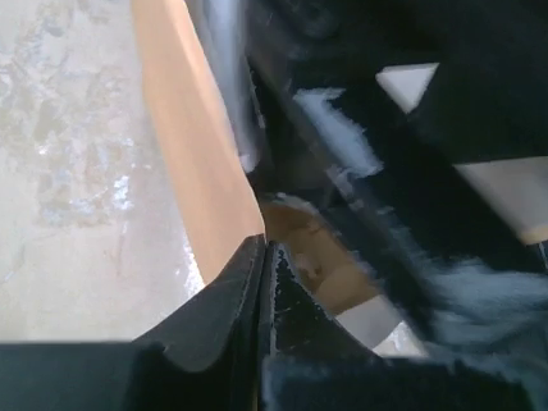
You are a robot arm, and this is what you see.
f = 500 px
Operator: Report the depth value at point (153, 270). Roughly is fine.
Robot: 16 inches
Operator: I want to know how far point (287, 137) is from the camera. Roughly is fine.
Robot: 5 inches
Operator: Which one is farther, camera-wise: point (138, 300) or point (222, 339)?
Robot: point (138, 300)
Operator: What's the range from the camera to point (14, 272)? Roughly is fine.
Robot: 16 inches
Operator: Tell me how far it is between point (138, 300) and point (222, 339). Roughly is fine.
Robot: 14 inches
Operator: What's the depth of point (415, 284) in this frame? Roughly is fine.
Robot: 3 inches
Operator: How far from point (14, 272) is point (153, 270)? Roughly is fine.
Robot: 4 inches
